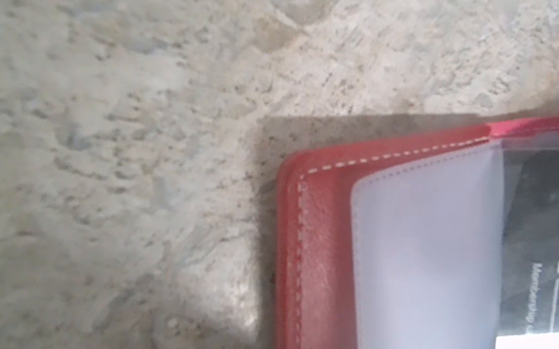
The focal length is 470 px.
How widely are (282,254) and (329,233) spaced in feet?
0.034

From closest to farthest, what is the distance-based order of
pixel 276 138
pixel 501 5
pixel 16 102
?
pixel 16 102 → pixel 276 138 → pixel 501 5

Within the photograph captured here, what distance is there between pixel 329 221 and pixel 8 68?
5.8 centimetres

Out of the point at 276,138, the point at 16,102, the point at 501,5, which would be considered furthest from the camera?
the point at 501,5

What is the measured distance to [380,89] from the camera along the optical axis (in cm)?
9.3

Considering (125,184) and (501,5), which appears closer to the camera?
(125,184)

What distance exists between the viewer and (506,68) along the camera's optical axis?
0.359 ft

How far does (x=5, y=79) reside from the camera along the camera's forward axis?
0.062 m

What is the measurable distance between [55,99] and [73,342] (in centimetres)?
3.5

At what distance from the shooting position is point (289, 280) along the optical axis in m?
0.088

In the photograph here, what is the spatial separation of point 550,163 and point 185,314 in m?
0.090

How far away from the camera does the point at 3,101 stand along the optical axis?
0.063 m

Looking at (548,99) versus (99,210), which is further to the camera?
(548,99)

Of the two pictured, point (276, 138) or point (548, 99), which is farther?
point (548, 99)

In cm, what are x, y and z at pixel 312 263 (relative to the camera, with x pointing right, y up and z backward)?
(0.6, -1.6, -9.1)

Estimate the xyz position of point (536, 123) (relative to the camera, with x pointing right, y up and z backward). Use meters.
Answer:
(0.065, 0.012, -0.116)

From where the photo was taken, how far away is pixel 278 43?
80 mm

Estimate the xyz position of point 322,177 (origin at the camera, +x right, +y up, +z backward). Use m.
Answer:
(0.008, -0.001, -0.089)

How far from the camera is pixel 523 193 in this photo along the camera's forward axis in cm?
11.3

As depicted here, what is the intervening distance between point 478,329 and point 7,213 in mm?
106

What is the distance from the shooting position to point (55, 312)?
0.236 feet

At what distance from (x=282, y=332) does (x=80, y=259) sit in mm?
39

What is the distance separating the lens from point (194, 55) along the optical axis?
0.241 ft
